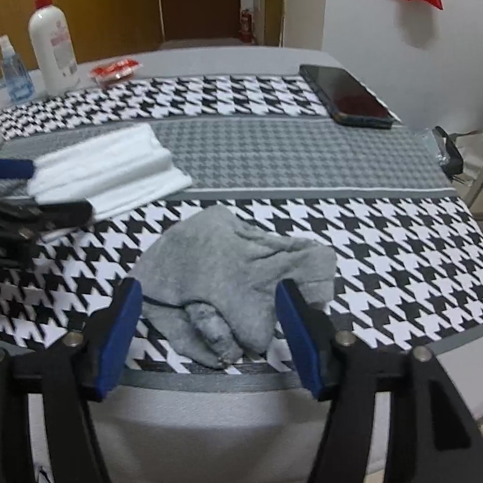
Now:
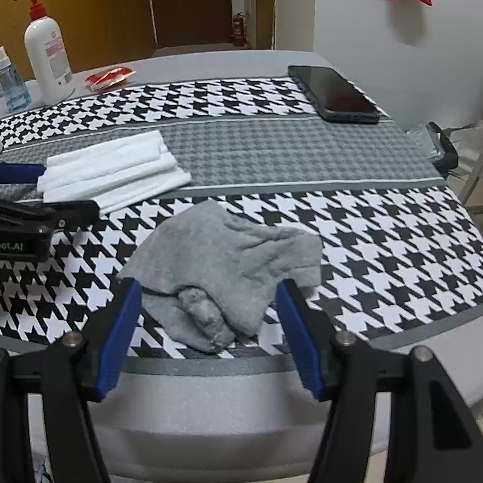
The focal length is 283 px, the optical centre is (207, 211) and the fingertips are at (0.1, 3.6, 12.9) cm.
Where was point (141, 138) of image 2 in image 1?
[131, 135]
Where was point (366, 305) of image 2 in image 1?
[377, 321]
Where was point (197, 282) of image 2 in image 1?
[206, 298]
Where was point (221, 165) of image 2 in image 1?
[231, 166]
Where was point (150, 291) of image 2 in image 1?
[155, 301]
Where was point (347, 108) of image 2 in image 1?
[359, 111]
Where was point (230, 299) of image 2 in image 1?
[240, 316]
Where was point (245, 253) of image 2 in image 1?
[256, 265]
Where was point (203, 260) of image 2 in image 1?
[212, 273]
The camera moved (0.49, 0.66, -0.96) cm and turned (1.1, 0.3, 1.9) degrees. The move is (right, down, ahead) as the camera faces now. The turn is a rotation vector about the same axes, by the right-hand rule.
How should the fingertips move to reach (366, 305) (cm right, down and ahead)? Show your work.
Same point in image 1: (377, 321)
Lens distortion: too large to triangulate
Estimated depth ~ 13.6 cm
Right of the camera ~ 9.0 cm
Down from the camera ~ 5.4 cm
From the fingertips = (right, down, depth) - fingertips = (9.0, 5.4, 13.6) - (0.1, 3.6, 12.9) = (8.9, 1.8, 0.7) cm
Between the fingers? no
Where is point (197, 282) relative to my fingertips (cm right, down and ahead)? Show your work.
Same point in image 1: (206, 298)
Lens distortion: small
With the camera's turn undone = (206, 298) rotated by (-1.1, -0.3, -1.9) degrees = (208, 304)
Parallax in y = 304 - 282 = 22 px
Pixels from centre = 304 - 211 = 93 px
Depth = (focal length * move down - pixels from centre * move ahead) / parallax = (283 * 0.66 - 93 * (-0.96)) / 22 = (186.78 - (-89.28)) / 22 = 276.06 / 22 = 12.5 cm
Right of the camera ~ -0.5 cm
Down from the camera ~ 3.3 cm
From the fingertips = (right, down, depth) - fingertips = (-0.5, 3.3, 12.5) - (0.1, 3.6, 12.9) = (-0.6, -0.3, -0.4) cm
Between the fingers? yes
